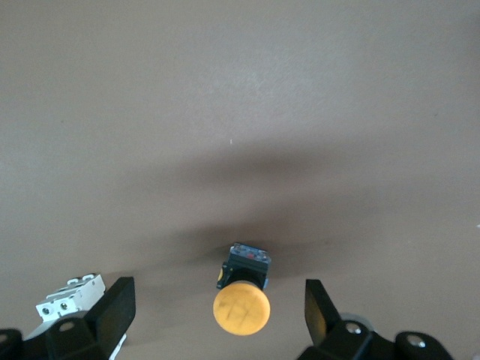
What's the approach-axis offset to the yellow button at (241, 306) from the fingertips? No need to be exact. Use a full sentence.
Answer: The remaining forward travel before the fingers are even with the yellow button at (241, 306) is 3 centimeters.
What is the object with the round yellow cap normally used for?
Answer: It is a push button, normally pressed to operate or signal an electrical device.
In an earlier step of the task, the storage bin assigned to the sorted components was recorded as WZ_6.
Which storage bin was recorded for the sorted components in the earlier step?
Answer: The storage bin recorded for the sorted components was WZ_6.
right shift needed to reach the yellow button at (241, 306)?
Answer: yep
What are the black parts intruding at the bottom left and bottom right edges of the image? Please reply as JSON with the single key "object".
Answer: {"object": "gripper fingers"}
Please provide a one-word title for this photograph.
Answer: Workspace
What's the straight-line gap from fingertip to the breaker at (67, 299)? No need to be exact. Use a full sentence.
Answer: From the fingertips, the distance to the breaker at (67, 299) comes to 16 centimeters.
